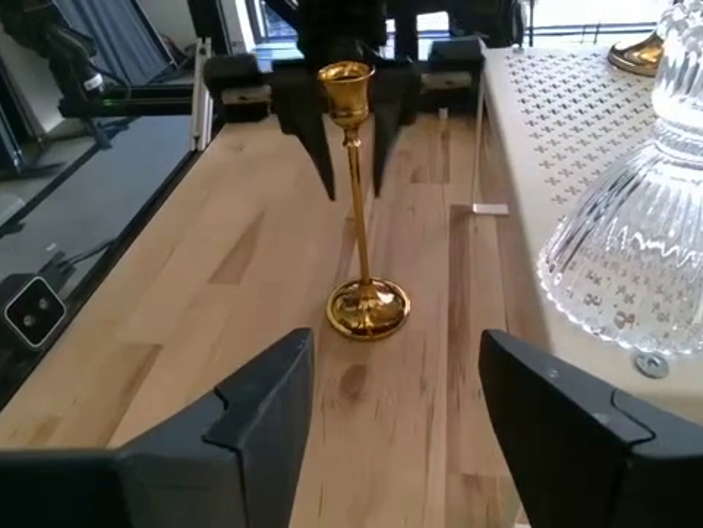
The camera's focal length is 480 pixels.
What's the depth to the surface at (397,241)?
About 44.8 cm.
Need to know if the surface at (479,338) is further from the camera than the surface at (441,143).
No.
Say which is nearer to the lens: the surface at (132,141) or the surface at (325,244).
The surface at (325,244).
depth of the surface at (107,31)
About 271.5 cm.
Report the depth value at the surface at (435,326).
About 36.6 cm.
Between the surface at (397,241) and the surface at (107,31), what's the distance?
About 298.7 cm.
